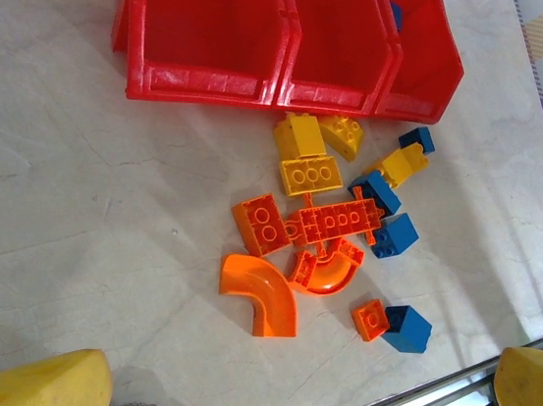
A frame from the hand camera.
**Question:** Is the perpendicular distance from the yellow brick at (298, 139) to the gripper's pointing axis greater than 30 millimeters? Return a boolean.
**Answer:** False

**Question:** Relative to the blue brick at (373, 183), is the gripper on the left side? Return a boolean.
**Answer:** True

**Question:** vertically in the picture, does the curved orange arch at (250, 277) go down or up to reach the yellow brick at (298, 139)?
**Answer:** Up.

